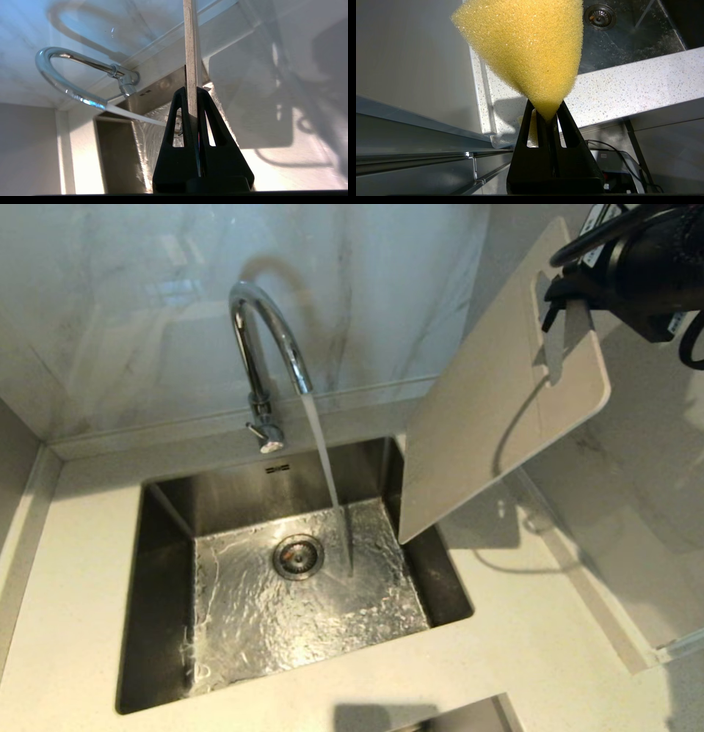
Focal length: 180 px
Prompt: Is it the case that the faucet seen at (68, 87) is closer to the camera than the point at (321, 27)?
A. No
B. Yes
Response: B.

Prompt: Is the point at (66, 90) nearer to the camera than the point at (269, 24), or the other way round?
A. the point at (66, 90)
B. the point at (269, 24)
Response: A.

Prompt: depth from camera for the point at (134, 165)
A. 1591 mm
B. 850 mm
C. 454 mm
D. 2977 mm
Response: B.

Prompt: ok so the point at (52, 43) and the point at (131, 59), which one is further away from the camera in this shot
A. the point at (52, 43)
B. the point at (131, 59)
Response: B.

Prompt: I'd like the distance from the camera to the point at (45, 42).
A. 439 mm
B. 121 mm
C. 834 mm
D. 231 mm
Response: A.

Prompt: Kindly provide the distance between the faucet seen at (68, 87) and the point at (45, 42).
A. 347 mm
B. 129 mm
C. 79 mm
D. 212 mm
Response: D.

